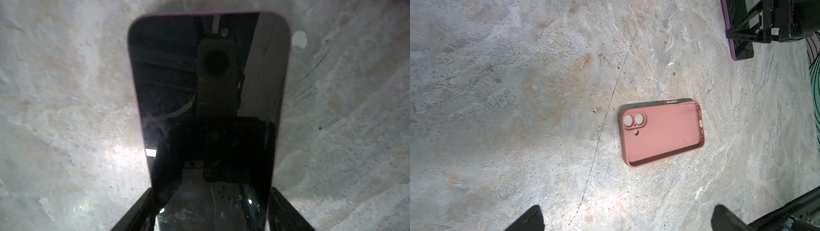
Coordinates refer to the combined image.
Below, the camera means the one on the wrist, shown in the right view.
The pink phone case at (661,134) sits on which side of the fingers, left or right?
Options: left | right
right
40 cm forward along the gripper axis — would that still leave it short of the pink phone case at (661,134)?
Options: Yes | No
No
